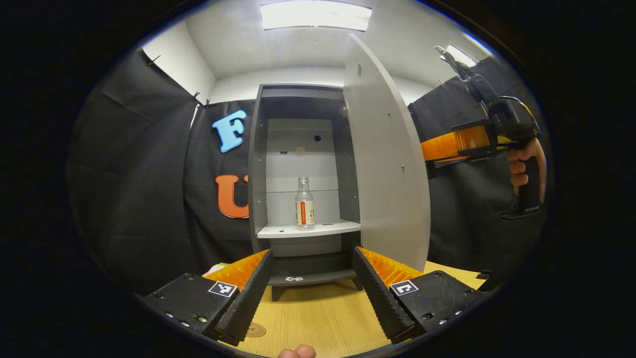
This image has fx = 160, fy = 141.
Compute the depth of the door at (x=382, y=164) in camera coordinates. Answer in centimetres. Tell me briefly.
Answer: Estimated at 36.0cm.
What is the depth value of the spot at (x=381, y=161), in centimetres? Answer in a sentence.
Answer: The spot at (x=381, y=161) sits about 36.2cm away.
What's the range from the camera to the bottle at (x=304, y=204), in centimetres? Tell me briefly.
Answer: Roughly 50.6cm.
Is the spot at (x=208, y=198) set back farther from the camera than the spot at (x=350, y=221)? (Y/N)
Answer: Y
